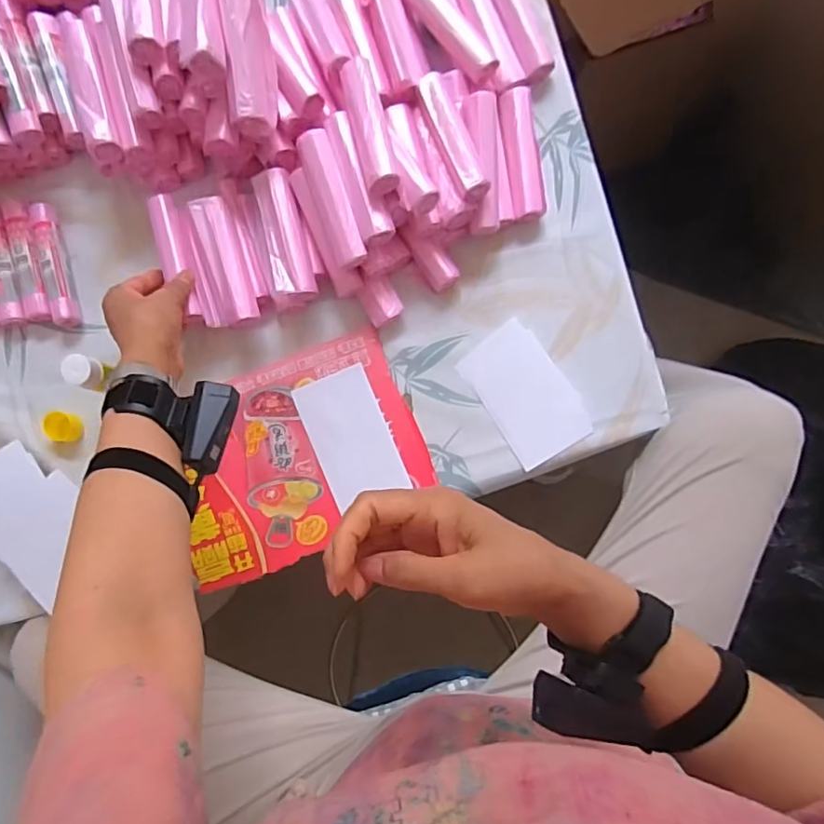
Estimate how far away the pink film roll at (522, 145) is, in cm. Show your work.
Endpoints: (512, 87), (530, 220)
Actual size ≈ 13.2 cm
Size in the image = √((530 − 512)² + (220 − 87)²) = 134 px
Focal length ≈ 580 px
Depth = focal length × actual size ÷ size in the image = 580 × 13.2 ÷ 134 = 57.1 cm
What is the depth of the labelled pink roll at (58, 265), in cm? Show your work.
Endpoints: (38, 202), (69, 328)
Actual size ≈ 13.3 cm
Size in the image = √((69 − 38)² + (328 − 202)²) = 130 px
Depth = focal length × actual size ÷ size in the image = 580 × 13.3 ÷ 130 = 59.3 cm
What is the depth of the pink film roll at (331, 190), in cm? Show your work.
Endpoints: (309, 129), (354, 269)
Actual size ≈ 13.6 cm
Size in the image = √((354 − 309)² + (269 − 129)²) = 147 px
Depth = focal length × actual size ÷ size in the image = 580 × 13.6 ÷ 147 = 53.7 cm
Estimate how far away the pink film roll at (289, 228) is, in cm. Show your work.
Endpoints: (273, 168), (298, 303)
Actual size ≈ 13.5 cm
Size in the image = √((298 − 273)² + (303 − 168)²) = 137 px
Depth = focal length × actual size ÷ size in the image = 580 × 13.5 ÷ 137 = 57.2 cm
